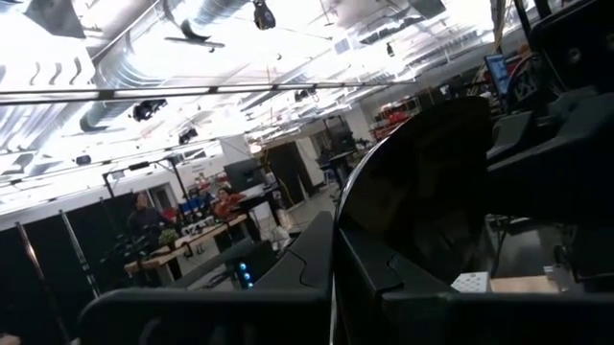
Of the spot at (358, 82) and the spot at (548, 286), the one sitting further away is the spot at (358, 82).
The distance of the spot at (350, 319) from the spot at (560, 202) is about 0.1 metres.
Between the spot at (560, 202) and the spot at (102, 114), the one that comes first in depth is the spot at (560, 202).
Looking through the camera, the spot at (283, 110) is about 5.5 metres away.
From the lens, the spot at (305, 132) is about 5.5 metres away.
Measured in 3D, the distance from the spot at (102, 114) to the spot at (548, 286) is 4.4 metres.
